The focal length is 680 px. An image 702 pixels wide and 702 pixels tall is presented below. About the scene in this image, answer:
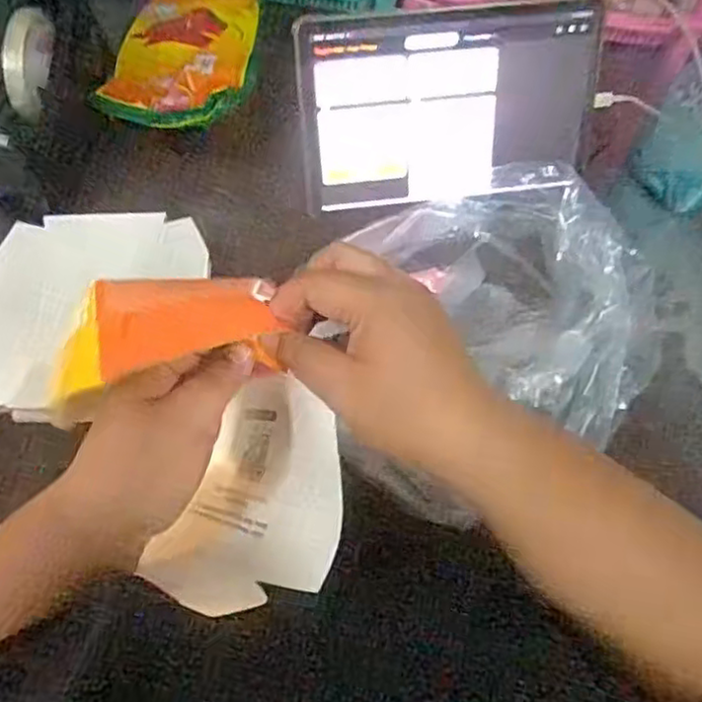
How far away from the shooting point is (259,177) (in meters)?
0.615

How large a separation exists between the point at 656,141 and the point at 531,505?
0.471 metres

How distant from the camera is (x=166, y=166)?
62.6 centimetres

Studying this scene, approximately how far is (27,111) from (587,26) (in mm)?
473

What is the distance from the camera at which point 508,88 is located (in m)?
0.580

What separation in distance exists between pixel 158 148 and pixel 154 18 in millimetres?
133

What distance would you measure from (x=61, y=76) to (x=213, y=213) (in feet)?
0.603

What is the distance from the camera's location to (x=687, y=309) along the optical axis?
628 mm

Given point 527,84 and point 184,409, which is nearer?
point 184,409

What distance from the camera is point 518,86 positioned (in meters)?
0.578

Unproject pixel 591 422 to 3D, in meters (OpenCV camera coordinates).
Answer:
(0.190, 0.056, 0.538)

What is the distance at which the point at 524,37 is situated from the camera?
0.561 meters

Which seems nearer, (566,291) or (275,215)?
(566,291)

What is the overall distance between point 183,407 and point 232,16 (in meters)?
0.474

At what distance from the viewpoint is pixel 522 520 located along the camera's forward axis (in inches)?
11.77

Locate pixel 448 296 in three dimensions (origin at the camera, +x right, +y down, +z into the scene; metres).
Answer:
(0.083, -0.046, 0.576)

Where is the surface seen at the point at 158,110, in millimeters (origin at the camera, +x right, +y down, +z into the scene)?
(-176, -220, 617)

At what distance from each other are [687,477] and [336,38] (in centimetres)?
45.2

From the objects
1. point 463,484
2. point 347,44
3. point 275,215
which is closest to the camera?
point 463,484

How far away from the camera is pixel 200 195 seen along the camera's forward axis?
627mm

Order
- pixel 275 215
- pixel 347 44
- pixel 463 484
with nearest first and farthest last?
pixel 463 484 < pixel 347 44 < pixel 275 215

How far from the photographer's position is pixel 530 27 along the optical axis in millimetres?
559

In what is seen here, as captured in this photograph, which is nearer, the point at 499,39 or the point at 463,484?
the point at 463,484
